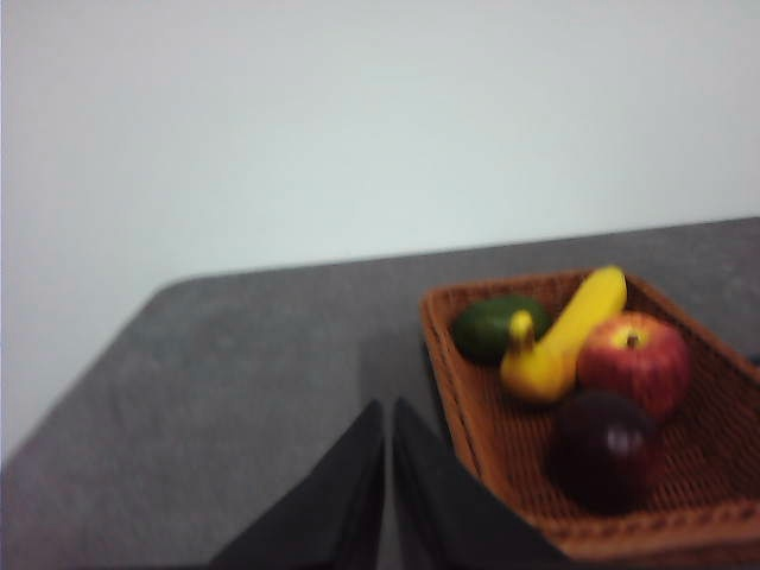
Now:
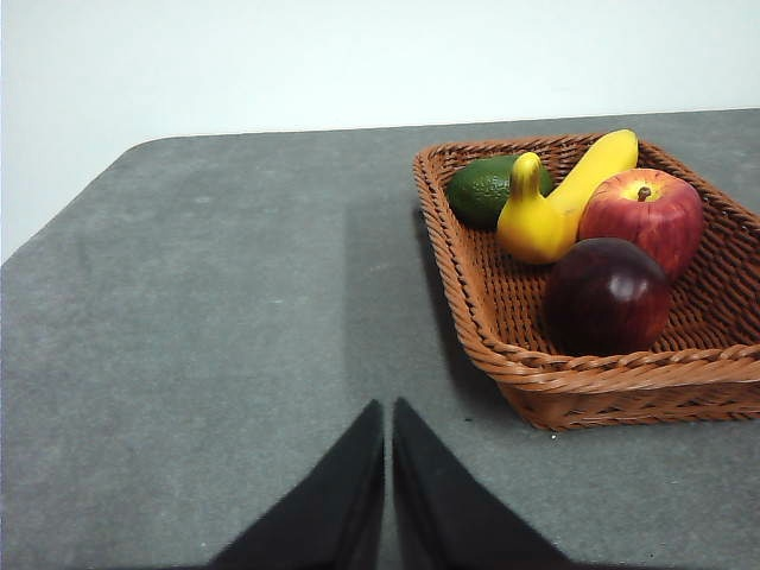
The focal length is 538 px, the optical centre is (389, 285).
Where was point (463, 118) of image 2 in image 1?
[465, 244]
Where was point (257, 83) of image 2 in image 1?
[274, 225]
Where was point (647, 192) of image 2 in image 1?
[635, 340]
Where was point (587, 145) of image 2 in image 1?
[578, 282]
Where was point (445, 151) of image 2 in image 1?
[449, 294]
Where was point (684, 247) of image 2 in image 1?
[676, 389]
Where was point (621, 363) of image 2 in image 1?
[622, 528]
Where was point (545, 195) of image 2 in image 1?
[543, 335]
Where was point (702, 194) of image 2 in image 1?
[688, 334]
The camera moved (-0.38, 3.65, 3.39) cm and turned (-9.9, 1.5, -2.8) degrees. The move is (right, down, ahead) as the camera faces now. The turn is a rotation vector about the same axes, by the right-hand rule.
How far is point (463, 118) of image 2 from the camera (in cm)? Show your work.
In image 1: (465, 244)
Lens distortion: small
Corrected for the turn = (465, 244) rotated by (9.9, -1.5, 2.8) degrees = (457, 152)
Parallax in y = 152 - 118 = 34 px
Pixels from centre = 152 - 285 = -133 px
Depth = (focal length × move down - pixels from centre × move ahead) / parallax = (538 × 3.65 - (-133) × 3.39) / 34 = (1963.7 - (-450.87)) / 34 = 2414.57 / 34 = 71.0 cm
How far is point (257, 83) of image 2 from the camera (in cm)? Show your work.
In image 1: (274, 225)
Lens distortion: small
Corrected for the turn = (274, 225) rotated by (9.9, -1.5, 2.8) degrees = (260, 121)
Parallax in y = 121 - 83 = 38 px
Pixels from centre = 121 - 285 = -164 px
Depth = (focal length × move down - pixels from centre × move ahead) / parallax = (538 × 3.65 - (-164) × 3.39) / 38 = (1963.7 - (-555.96)) / 38 = 2519.66 / 38 = 66.3 cm
